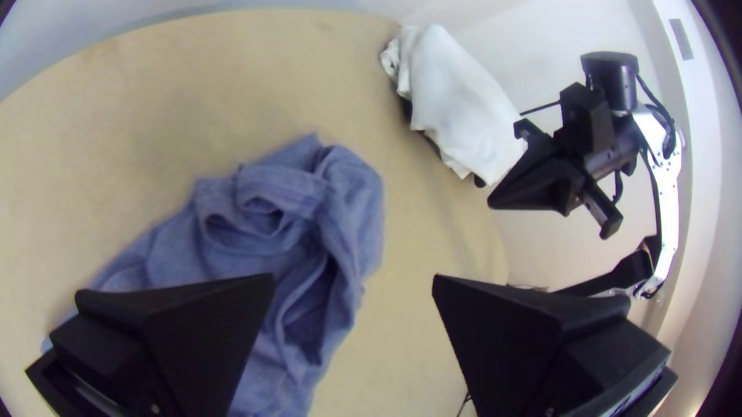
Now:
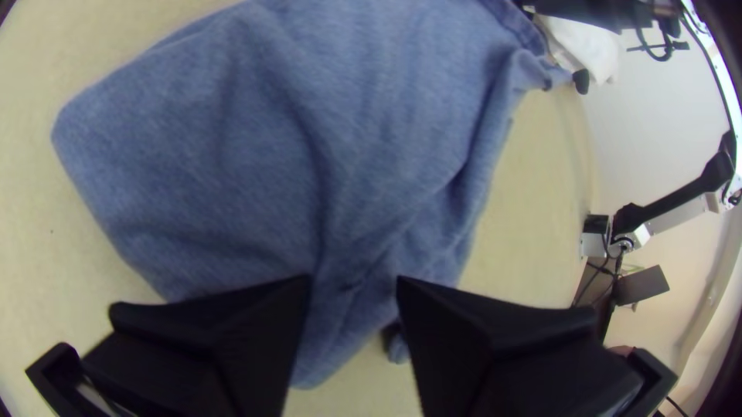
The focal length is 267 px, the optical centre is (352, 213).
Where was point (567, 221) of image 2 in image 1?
hidden
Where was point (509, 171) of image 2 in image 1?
[363, 330]
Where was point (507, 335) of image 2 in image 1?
on the gripper
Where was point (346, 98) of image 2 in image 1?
hidden
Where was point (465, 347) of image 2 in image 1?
on the gripper
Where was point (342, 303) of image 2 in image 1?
out of view
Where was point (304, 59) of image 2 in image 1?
hidden
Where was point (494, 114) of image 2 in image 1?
[323, 324]
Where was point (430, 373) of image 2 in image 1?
on the gripper
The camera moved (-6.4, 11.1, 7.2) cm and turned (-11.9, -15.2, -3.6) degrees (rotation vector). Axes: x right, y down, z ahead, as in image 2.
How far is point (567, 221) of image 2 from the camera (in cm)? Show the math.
Same point in image 1: hidden, so can't triangulate
Depth by eye ≈ 31.1 cm
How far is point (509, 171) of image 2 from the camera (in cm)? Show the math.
Same point in image 1: (363, 330)
Lens distortion: too large to triangulate
Depth by eye ≈ 21.2 cm
